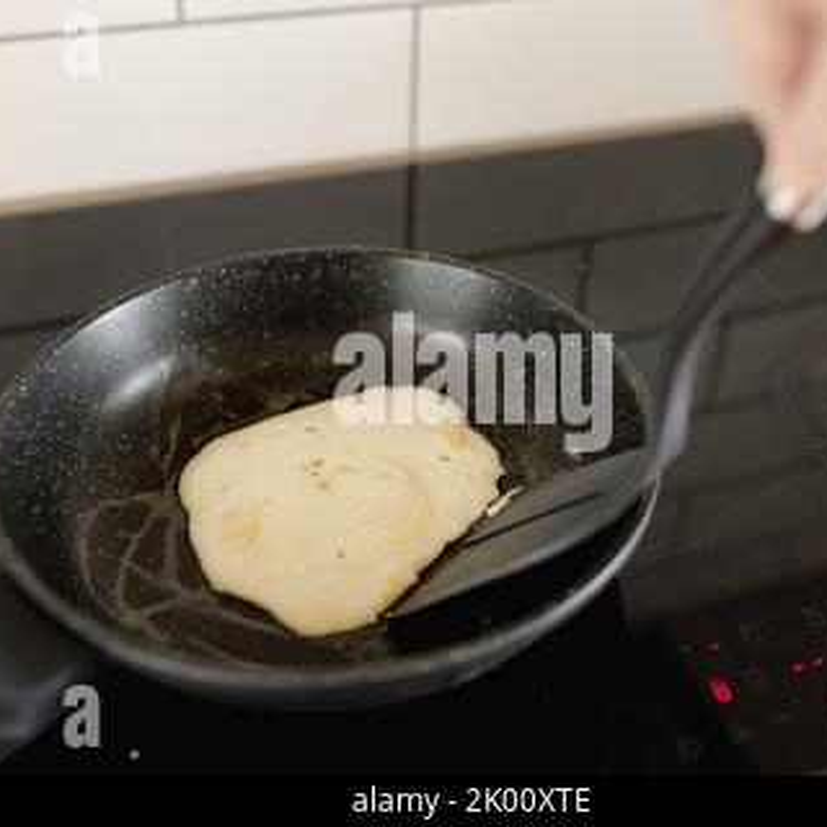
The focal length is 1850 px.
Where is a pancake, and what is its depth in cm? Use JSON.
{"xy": [337, 505], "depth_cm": 66.2}
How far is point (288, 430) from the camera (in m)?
0.690
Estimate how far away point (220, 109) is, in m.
0.829
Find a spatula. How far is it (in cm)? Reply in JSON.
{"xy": [618, 474], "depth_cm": 63.2}
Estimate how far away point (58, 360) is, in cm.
66.4
